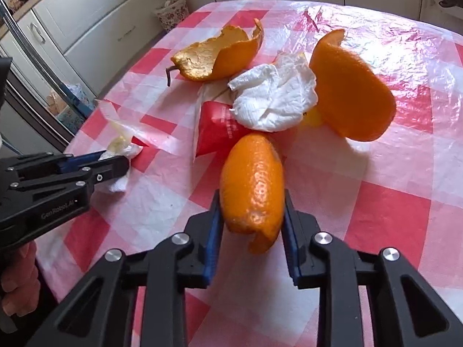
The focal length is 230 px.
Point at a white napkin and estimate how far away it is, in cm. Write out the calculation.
Location: (276, 98)
Edge pixels: (234, 117), (314, 75)
Size in pixels = √((314 - 234)² + (117 - 75)²) = 90 px
Real size ≈ 6.2 cm
Distance from the camera = focal length × real size / size in pixels = 230 × 6.2 / 90 = 15.8 cm
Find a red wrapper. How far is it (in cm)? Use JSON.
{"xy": [215, 127], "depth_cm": 15.8}
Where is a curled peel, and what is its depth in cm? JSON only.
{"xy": [354, 95], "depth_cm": 12.6}
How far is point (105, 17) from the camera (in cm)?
88.8
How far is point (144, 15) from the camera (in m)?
1.10
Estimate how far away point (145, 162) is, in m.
0.18
